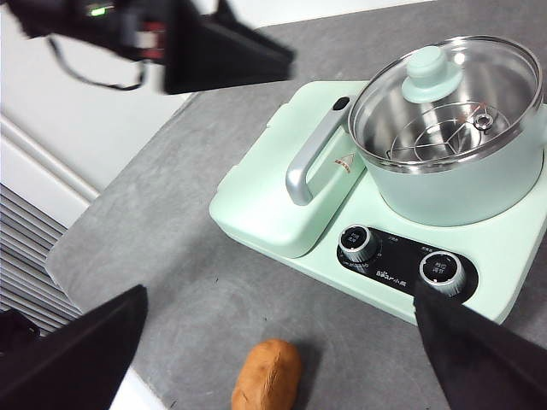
> If the potato tows the lid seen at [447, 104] behind it, which way is the pair heading in the image, left or right?
A) right
B) left
B
> One statement says the lid is right of the image centre; another says it is left. Which should be accepted, the second or the first?
A) the first
B) the second
A
> If the photo were rotated 90 degrees clockwise, which would be further right: the potato or the lid?
A) the lid
B) the potato
A
